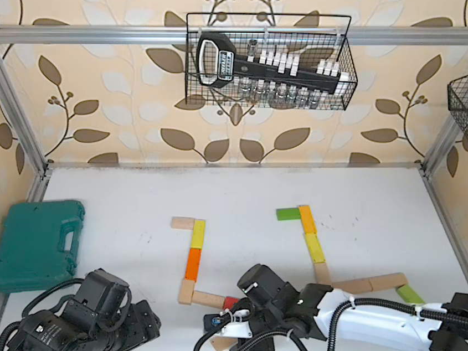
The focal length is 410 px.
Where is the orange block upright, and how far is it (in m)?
(191, 269), 1.006 m
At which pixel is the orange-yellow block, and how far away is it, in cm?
(306, 213), 110.1 cm
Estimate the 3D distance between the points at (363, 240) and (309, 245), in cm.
14.4
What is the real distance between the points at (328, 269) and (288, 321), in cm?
39.6
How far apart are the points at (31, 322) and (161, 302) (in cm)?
45.9
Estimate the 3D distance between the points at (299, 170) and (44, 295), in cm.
80.0
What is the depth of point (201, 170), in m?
1.23
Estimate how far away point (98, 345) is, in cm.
58.3
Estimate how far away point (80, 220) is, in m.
1.07
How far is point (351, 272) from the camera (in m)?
1.00
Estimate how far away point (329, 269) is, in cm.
100.3
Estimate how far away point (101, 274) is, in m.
0.57
